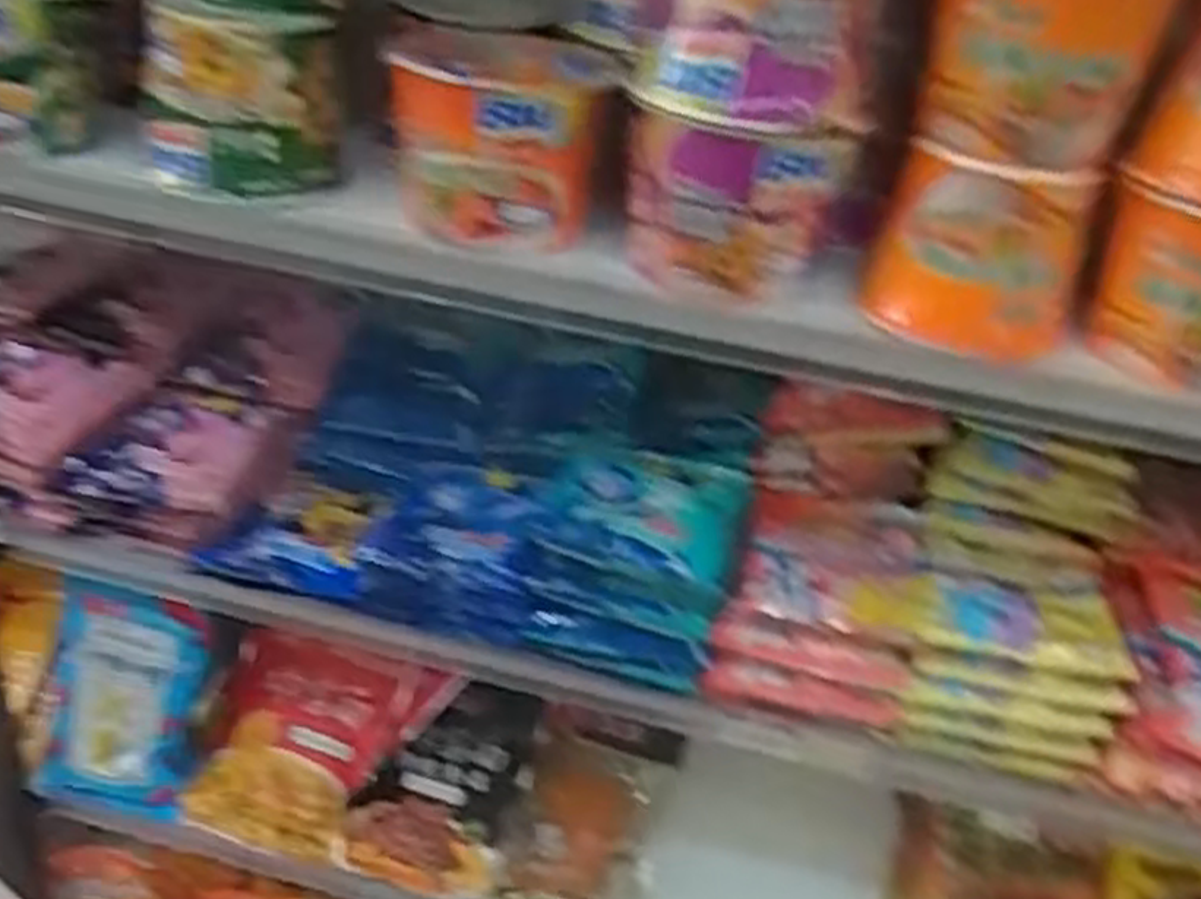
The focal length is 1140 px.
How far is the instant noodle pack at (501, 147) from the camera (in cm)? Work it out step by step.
Opposite edges: (389, 84), (620, 84)
Real size ≈ 15.6 cm
Size in pixels = 620 - 389 = 231 px
Distance from the camera = focal length * real size / size in pixels = 1140 * 15.6 / 231 = 77.0 cm
